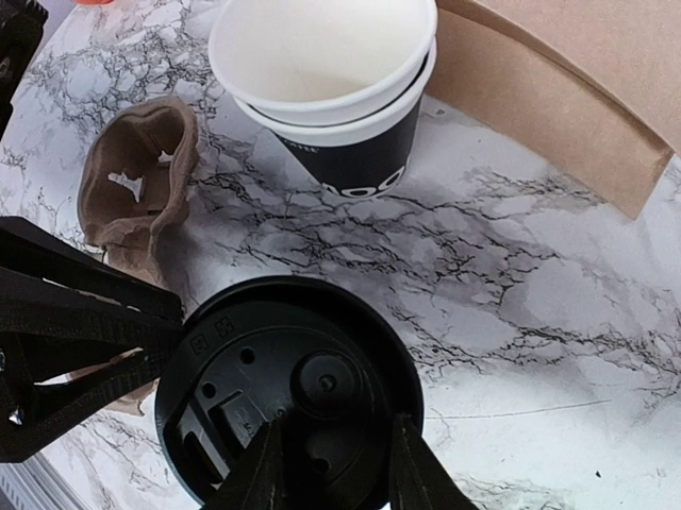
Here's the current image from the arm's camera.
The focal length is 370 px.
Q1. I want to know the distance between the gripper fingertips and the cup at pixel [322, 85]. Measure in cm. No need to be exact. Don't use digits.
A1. Eleven centimetres.

